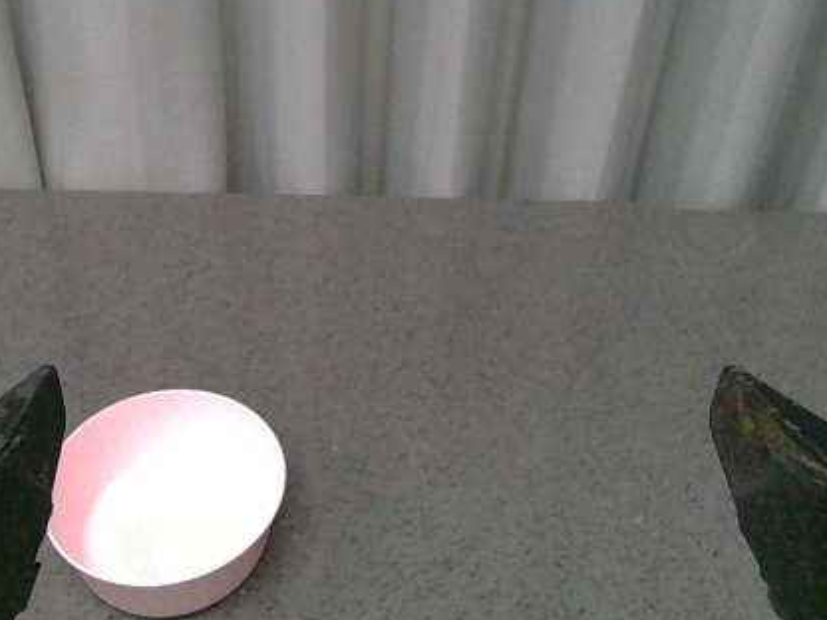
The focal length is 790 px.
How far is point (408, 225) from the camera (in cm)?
69.4
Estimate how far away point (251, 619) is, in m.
0.378
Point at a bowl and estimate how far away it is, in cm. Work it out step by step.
Pixel: (167, 499)
Edges: (127, 611), (201, 390)
Size in pixels = √((201 − 127)² + (611 − 390)²) = 233 px
Physical size ≈ 11.7 cm
Distance from the camera = focal length × physical size / size in pixels = 790 × 11.7 / 233 = 39.7 cm
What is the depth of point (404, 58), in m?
0.700
